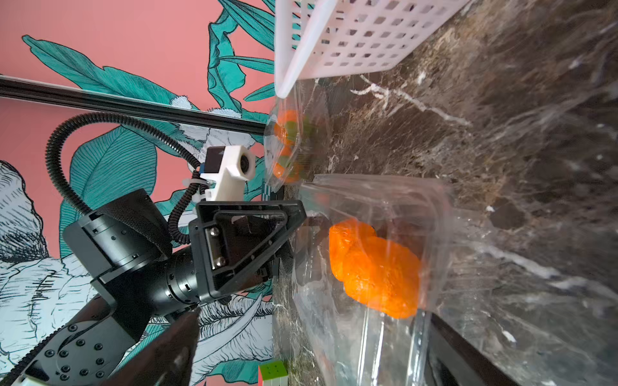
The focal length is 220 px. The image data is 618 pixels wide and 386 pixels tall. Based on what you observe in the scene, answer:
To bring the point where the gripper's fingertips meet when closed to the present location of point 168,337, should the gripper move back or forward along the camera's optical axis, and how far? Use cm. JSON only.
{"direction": "back", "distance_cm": 2.0}

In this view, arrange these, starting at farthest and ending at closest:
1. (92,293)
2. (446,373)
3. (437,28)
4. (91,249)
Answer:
1. (92,293)
2. (91,249)
3. (437,28)
4. (446,373)

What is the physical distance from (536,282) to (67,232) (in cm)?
33.0

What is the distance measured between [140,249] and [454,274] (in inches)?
10.13

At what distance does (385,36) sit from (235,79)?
49.6 cm

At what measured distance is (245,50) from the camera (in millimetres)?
468

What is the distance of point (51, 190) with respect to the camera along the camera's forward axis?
541 millimetres

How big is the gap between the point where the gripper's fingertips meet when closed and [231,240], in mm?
92

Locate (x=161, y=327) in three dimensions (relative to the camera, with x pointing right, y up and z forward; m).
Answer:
(-0.382, -0.318, 0.570)

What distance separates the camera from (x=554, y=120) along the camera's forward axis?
10.4cm

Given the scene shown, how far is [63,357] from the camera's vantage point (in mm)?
181

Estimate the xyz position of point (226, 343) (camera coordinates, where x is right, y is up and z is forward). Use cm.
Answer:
(-22.8, -38.7, 62.1)

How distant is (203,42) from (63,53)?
1.037 feet

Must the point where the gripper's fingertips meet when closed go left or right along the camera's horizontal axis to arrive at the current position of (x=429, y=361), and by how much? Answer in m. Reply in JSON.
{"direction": "right", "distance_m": 0.048}

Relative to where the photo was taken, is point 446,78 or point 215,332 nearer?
point 446,78

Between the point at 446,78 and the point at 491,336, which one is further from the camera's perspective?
the point at 446,78

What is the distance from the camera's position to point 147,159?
628mm

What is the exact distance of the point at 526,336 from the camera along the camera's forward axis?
11.1 cm

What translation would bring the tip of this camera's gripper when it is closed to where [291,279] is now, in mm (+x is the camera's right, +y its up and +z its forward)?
(-34, -118, 388)

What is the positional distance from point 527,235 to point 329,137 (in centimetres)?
25.5

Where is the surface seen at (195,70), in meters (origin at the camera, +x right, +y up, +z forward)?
(-0.267, 0.288, 0.522)

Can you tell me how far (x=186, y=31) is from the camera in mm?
428

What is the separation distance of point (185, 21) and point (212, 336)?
70.6 cm

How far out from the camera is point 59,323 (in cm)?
50.7

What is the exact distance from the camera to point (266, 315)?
0.67m

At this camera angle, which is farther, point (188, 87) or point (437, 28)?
point (188, 87)

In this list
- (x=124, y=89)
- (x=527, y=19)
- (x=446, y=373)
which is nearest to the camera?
(x=446, y=373)
